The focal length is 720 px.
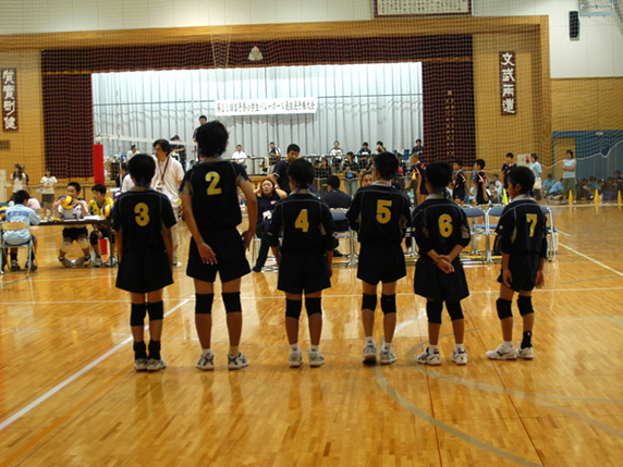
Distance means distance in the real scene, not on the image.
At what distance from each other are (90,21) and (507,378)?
20551mm

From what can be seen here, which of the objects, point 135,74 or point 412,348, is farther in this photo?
point 135,74

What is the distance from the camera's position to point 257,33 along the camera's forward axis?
21.8 m

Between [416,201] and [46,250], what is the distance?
7567 millimetres

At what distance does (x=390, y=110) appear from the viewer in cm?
2571

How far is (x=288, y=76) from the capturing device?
25.8 m

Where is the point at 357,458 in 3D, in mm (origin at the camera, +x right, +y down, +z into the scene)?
(215, 1047, 3322)

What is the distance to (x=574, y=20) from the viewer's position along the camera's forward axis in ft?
71.1

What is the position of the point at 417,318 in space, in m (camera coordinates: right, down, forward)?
(0.97, 0.78, 6.55)

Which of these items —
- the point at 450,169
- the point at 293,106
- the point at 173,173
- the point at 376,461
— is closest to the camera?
the point at 376,461

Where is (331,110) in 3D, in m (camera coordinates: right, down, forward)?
(0.73, -4.46, 25.92)

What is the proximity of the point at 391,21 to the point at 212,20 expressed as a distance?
5460mm

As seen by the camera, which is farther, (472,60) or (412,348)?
(472,60)

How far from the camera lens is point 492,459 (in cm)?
325

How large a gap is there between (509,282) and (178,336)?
9.22 feet

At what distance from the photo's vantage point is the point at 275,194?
9.72 metres

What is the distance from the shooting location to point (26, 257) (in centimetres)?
1241

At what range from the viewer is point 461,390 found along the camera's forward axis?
14.2ft

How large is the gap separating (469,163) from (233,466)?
68.7ft

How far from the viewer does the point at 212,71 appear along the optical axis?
1016 inches

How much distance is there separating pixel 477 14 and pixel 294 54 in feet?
18.6

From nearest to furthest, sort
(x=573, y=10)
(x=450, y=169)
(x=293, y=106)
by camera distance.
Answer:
(x=450, y=169)
(x=573, y=10)
(x=293, y=106)
